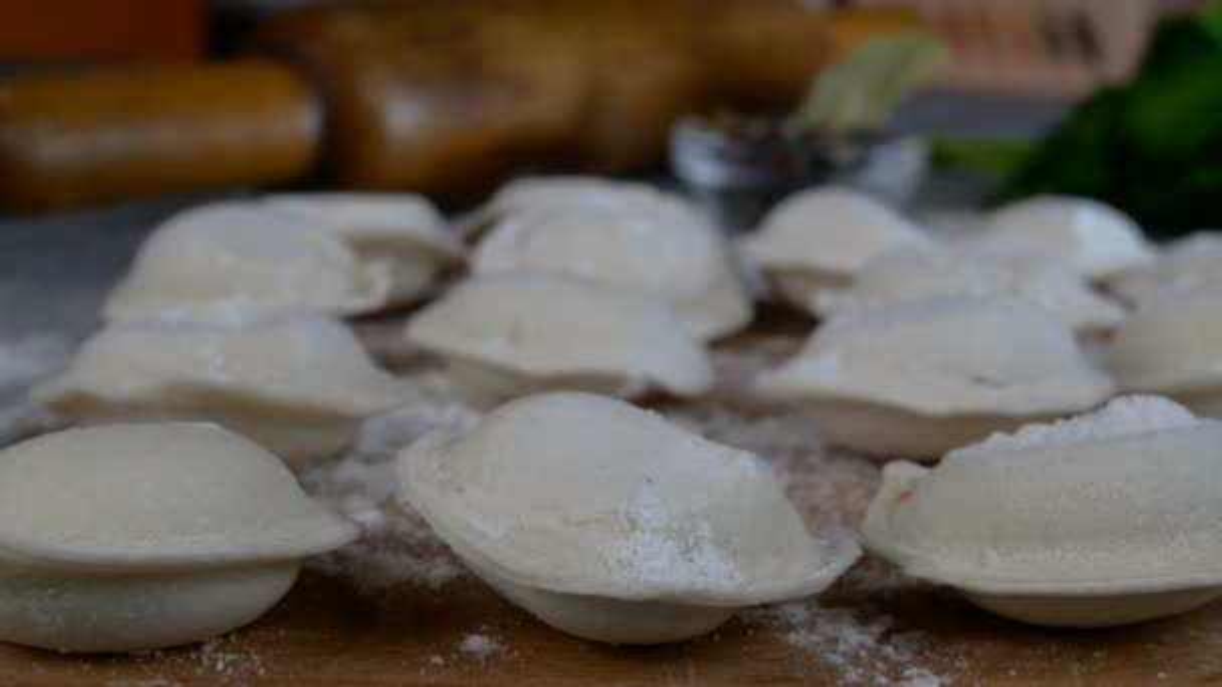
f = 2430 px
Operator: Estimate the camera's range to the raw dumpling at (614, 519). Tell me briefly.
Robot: The raw dumpling at (614, 519) has a depth from the camera of 0.329 meters.
